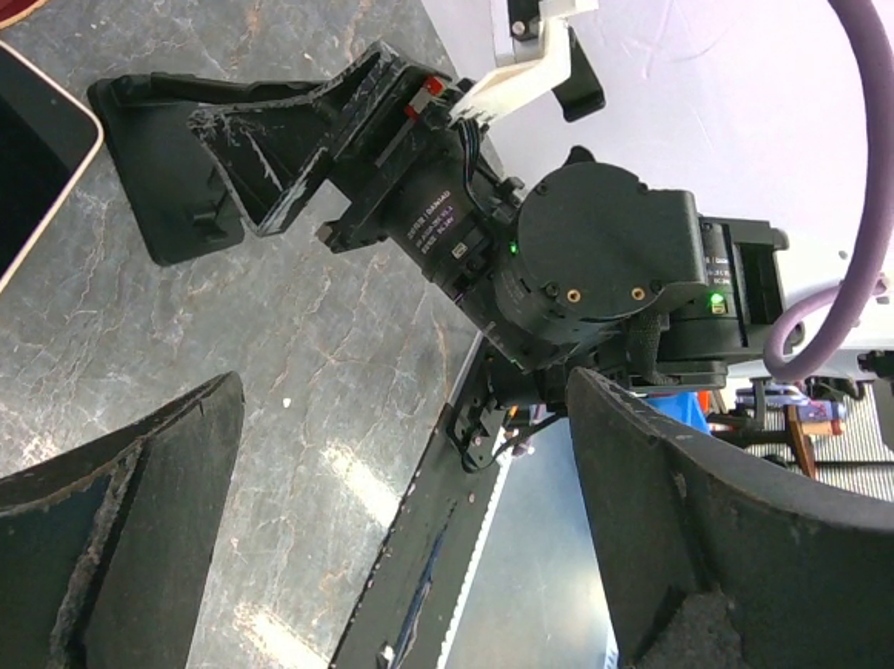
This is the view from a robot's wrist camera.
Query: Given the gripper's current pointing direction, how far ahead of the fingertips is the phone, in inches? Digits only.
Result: 6.7
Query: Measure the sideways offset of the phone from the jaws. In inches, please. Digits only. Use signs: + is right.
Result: -7.9
